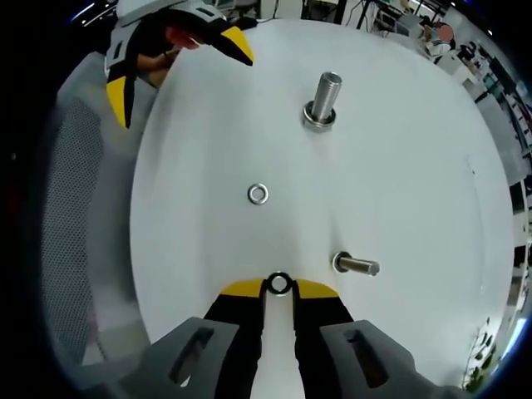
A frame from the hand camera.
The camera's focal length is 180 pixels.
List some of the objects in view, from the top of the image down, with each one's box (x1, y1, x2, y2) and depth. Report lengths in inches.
silver metal bolt: [303, 71, 342, 131]; 6.1 in
silver metal bolt: [332, 252, 380, 276]; 5.3 in

